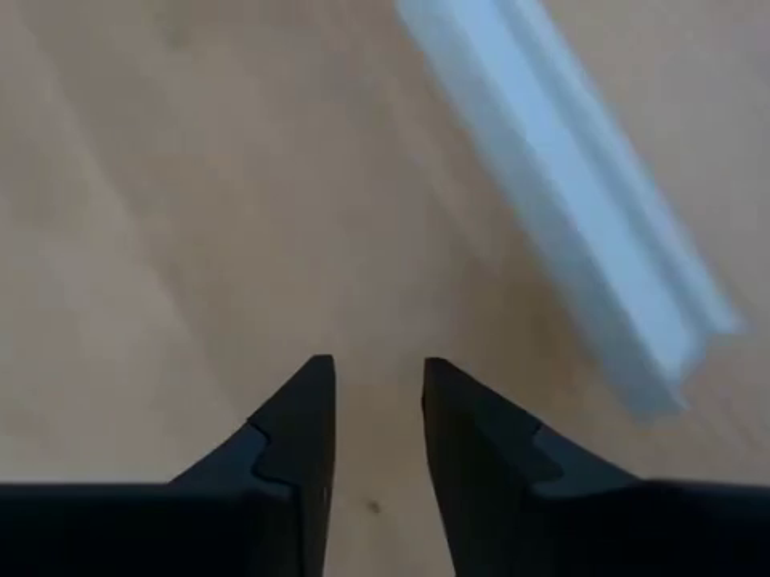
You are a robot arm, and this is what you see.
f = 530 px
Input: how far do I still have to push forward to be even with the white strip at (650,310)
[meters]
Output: about 0.018 m
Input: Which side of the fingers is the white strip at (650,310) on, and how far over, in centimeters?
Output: 6.7 cm right
